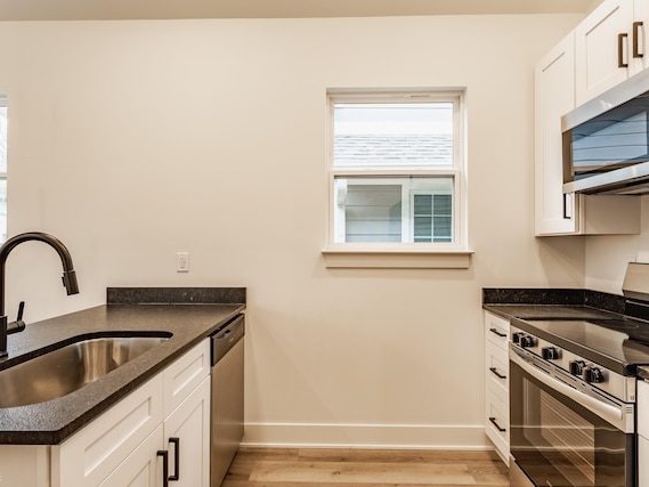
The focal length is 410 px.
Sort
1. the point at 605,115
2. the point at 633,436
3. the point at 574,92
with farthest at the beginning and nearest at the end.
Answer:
the point at 574,92, the point at 605,115, the point at 633,436

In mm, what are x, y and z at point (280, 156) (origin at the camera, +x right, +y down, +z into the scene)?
(-272, -532, 2534)

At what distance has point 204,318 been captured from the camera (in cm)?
204

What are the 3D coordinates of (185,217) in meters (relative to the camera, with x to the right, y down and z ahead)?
(-0.86, -0.16, 2.56)

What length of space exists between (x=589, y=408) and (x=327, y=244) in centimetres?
157

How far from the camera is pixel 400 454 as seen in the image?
2.42 m

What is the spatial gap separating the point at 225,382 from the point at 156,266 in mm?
919

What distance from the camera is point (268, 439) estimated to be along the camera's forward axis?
252 cm

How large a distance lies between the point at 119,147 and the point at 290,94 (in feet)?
3.64

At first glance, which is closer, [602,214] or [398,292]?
[602,214]

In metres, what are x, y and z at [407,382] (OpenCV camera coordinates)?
(0.51, 0.85, 2.49)

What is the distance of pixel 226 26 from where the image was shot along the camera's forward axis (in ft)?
8.35

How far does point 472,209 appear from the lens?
249cm

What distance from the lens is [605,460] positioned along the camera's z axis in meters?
1.30

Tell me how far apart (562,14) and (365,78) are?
1.24 meters

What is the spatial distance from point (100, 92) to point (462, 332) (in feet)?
8.74

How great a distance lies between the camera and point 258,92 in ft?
8.33

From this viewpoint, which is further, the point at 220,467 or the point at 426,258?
the point at 426,258

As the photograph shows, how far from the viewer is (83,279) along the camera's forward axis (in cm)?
257

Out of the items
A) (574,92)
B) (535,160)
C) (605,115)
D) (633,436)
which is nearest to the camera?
(633,436)

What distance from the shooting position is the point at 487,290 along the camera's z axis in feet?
8.09

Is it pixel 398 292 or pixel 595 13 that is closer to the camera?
pixel 595 13

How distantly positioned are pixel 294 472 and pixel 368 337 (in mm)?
846
